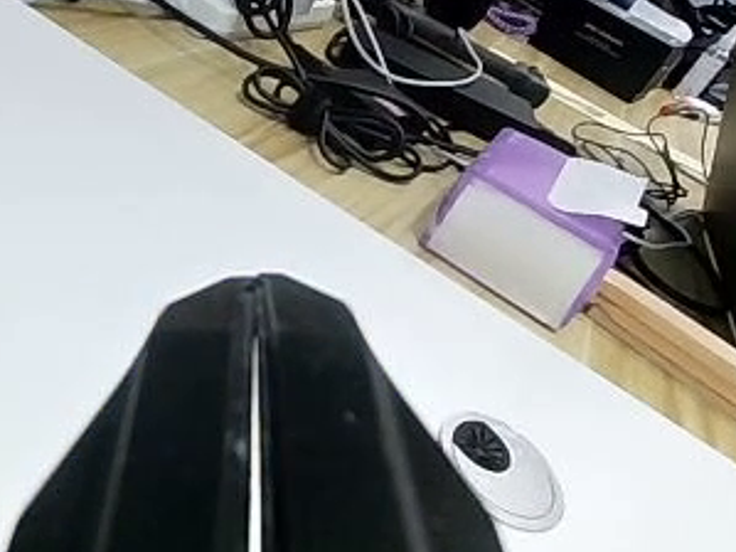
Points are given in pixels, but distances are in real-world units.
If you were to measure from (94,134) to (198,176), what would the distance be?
0.059 m

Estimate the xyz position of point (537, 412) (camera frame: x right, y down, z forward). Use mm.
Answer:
(80, 66, 381)

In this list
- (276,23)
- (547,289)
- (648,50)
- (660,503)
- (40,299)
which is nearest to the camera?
(40,299)

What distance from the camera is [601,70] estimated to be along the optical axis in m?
1.164

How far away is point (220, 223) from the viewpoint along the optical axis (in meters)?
0.373

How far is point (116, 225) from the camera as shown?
1.087 feet

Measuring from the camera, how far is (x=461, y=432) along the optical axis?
339mm

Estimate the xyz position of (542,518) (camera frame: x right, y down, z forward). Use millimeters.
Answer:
(69, 98, 323)

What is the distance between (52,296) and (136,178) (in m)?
0.107

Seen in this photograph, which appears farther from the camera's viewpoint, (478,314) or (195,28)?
(195,28)

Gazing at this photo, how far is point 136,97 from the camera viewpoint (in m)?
0.431

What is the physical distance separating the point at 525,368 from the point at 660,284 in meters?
0.259

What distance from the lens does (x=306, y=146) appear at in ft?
1.688

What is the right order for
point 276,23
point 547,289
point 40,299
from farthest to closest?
point 276,23
point 547,289
point 40,299

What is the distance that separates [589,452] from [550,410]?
0.083ft

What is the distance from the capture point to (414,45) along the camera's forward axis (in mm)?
755

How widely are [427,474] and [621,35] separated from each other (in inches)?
47.13

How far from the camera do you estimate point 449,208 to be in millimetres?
468

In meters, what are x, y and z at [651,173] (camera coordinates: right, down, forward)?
(0.303, -0.112, 0.864)

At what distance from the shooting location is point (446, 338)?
1.290 feet

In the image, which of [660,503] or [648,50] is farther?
[648,50]

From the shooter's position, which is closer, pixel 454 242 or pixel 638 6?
pixel 454 242

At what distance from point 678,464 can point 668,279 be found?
0.254 m
